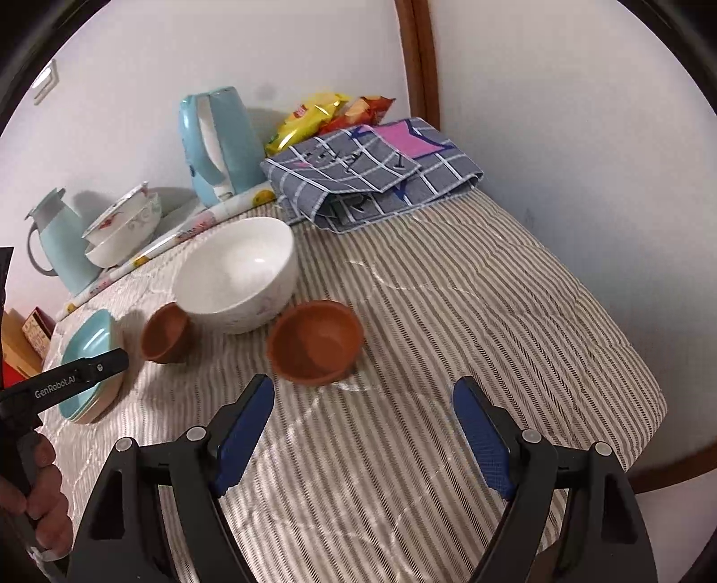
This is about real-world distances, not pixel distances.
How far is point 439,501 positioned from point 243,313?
0.191 meters

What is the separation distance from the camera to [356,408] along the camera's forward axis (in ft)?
0.616

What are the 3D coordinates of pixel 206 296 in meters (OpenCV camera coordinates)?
(-0.153, -0.009, 0.238)

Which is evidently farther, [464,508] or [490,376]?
[490,376]

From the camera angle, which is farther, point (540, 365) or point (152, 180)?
point (152, 180)

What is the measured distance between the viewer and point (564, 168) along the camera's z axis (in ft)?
0.923

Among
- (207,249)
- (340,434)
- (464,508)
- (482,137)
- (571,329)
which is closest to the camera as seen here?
(464,508)

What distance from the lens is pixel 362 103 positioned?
362mm

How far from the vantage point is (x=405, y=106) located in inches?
20.65

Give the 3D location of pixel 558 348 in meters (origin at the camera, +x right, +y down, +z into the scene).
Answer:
(0.165, 0.037, 0.190)

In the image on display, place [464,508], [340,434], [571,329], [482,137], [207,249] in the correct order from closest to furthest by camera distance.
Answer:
[464,508] < [340,434] < [571,329] < [207,249] < [482,137]

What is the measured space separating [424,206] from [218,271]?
25.6 centimetres

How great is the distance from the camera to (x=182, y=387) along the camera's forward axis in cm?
21.0

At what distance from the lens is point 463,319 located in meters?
0.222

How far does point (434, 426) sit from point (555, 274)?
0.666 ft

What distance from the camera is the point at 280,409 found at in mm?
193

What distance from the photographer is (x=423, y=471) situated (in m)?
0.155

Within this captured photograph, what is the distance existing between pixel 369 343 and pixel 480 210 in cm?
23.0

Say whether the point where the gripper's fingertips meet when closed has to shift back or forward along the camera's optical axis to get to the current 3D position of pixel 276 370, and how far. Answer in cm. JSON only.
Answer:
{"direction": "forward", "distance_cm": 5.2}

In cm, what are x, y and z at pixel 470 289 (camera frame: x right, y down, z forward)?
(9.8, -1.4, 24.2)

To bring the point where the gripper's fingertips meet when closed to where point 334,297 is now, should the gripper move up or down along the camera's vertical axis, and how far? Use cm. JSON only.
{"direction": "up", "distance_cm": 4.4}

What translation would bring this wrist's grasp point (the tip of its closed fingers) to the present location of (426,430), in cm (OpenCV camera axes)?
(4.1, 4.9, 4.2)

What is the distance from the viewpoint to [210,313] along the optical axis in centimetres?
18.2

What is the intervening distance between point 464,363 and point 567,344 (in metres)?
0.101

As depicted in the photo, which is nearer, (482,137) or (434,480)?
(434,480)

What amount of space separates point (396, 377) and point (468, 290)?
0.108 m

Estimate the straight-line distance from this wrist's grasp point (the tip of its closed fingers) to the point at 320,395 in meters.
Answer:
0.082
